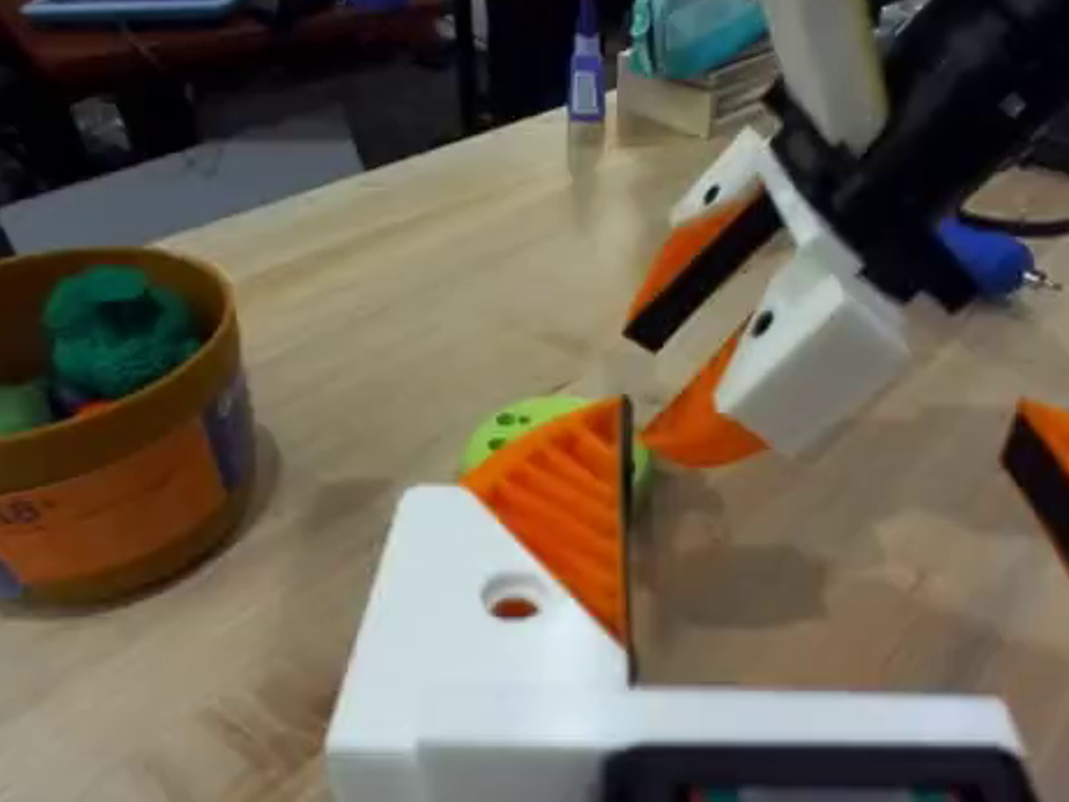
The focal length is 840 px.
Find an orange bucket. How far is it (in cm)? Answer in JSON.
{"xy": [82, 504], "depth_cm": 30.5}
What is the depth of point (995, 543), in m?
0.394
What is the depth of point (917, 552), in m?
0.388
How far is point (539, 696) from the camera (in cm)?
9.3
